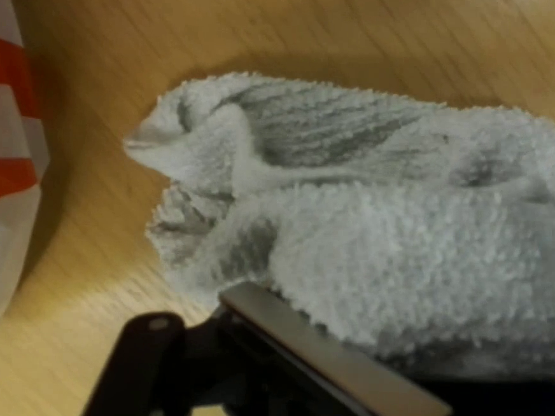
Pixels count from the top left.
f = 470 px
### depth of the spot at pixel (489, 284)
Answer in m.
0.100 m

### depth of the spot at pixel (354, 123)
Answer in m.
0.139 m

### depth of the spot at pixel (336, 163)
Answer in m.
0.137 m

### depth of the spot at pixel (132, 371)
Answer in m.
0.097 m

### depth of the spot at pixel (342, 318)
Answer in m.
0.103 m

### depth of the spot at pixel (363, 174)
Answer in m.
0.127 m

